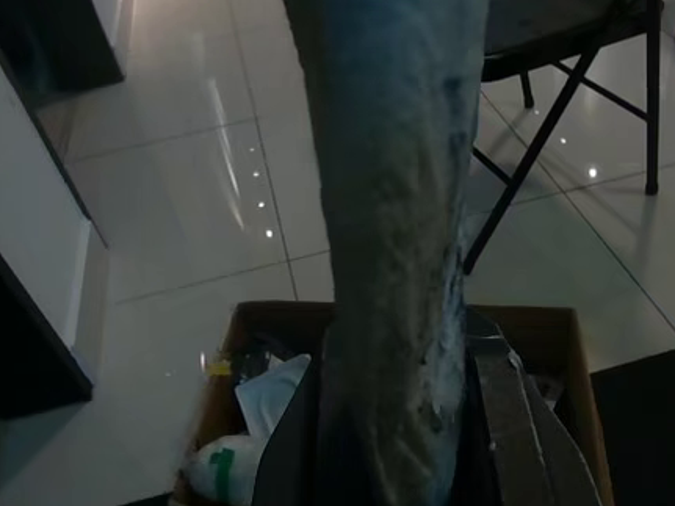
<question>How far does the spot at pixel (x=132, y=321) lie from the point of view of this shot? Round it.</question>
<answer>approx. 102 cm</answer>
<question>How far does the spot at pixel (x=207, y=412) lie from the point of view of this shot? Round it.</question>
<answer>approx. 67 cm</answer>
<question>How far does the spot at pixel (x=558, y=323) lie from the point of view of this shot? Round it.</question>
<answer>approx. 71 cm</answer>
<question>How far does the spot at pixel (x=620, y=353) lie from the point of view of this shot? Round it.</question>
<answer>approx. 86 cm</answer>
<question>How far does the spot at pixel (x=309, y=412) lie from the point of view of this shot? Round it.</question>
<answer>approx. 7 cm</answer>
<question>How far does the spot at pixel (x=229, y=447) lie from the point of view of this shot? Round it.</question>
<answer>approx. 61 cm</answer>
